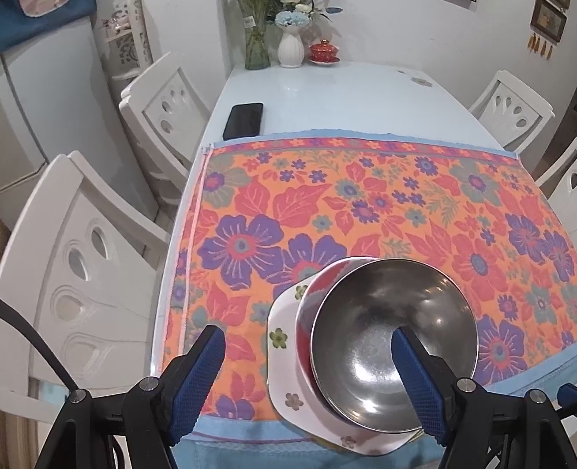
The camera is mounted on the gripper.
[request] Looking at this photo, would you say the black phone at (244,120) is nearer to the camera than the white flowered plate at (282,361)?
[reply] no
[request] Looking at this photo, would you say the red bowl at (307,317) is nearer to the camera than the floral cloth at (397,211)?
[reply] yes
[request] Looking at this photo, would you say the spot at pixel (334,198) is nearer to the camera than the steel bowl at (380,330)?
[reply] no
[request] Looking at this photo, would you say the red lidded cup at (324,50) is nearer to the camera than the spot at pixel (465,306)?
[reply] no
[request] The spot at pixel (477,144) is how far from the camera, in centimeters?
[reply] 55 cm
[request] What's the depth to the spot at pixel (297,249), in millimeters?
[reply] 349 mm
